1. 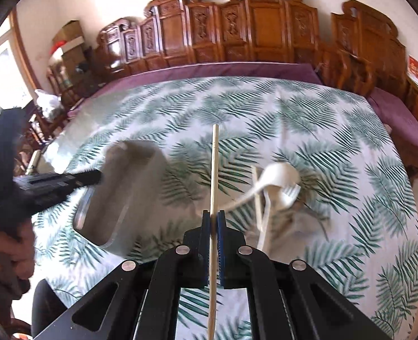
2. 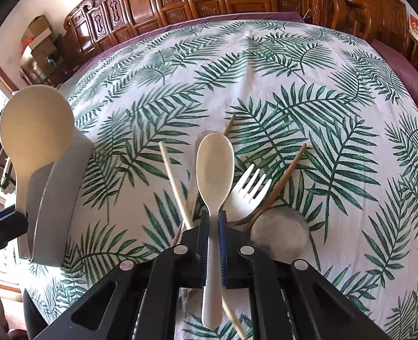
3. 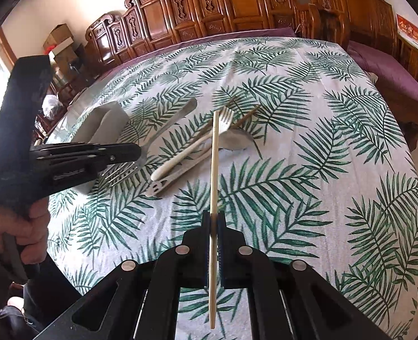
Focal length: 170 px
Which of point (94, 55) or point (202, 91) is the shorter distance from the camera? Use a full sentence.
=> For point (94, 55) versus point (202, 91), closer to the camera is point (202, 91).
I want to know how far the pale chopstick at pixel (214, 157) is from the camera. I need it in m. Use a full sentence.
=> The camera is separated from the pale chopstick at pixel (214, 157) by 0.147 m.
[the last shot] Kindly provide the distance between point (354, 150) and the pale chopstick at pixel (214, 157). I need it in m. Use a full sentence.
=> Going straight from point (354, 150) to the pale chopstick at pixel (214, 157) covers 0.194 m.
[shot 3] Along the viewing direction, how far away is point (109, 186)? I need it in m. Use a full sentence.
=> Point (109, 186) appears at a camera distance of 0.262 m.
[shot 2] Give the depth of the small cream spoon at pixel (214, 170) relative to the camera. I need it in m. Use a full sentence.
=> The small cream spoon at pixel (214, 170) lies at roughly 0.143 m from the camera.
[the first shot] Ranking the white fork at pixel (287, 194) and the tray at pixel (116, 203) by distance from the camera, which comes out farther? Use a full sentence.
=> Between the white fork at pixel (287, 194) and the tray at pixel (116, 203), the greater distance from the camera belongs to the tray.
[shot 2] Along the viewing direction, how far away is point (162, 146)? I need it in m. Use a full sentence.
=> Measured from the camera, point (162, 146) is 0.182 m away.
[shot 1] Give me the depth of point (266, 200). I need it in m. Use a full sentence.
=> Seen from the camera, point (266, 200) lies at a depth of 0.244 m.
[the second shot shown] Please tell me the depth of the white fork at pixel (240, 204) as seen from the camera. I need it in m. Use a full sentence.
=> Looking through the camera, the white fork at pixel (240, 204) is about 0.133 m away.
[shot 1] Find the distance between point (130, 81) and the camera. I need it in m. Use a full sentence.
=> The estimated depth of point (130, 81) from the camera is 1.188 m.
